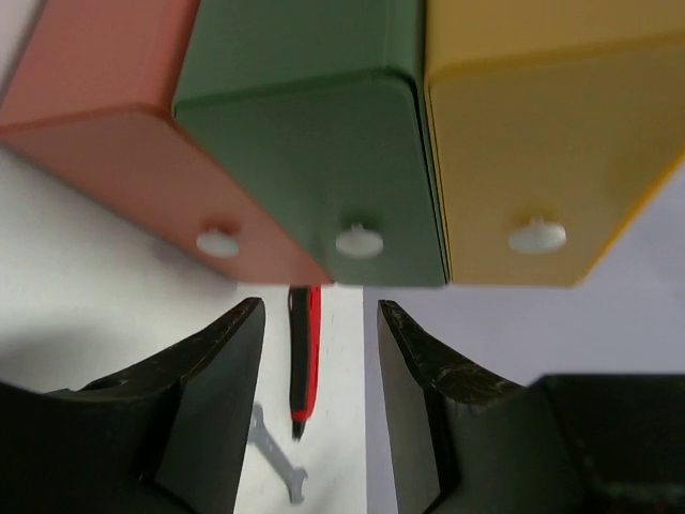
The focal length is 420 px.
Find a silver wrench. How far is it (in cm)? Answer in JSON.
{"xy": [260, 438], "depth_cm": 33.0}
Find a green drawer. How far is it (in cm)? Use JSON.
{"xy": [298, 91], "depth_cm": 10.1}
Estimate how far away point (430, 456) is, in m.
0.07
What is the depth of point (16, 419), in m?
0.04
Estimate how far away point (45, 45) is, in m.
0.14
